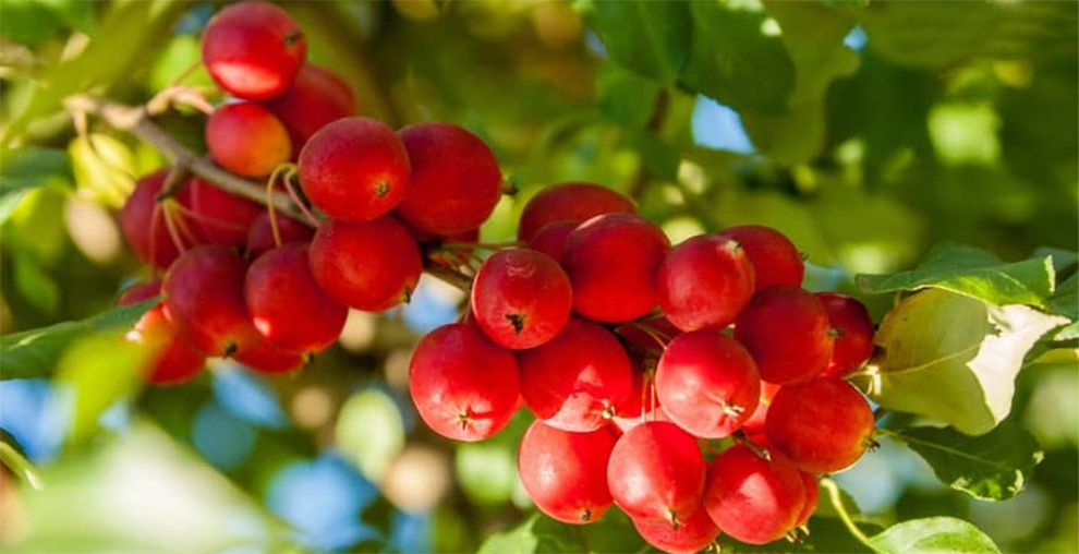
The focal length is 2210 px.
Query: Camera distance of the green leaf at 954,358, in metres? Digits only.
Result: 0.444
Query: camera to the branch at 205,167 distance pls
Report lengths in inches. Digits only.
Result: 19.9
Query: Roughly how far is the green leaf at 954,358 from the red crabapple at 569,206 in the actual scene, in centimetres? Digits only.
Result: 8.6
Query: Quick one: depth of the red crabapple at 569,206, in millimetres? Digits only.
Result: 466
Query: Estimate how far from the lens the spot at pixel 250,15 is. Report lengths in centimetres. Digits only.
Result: 51.4
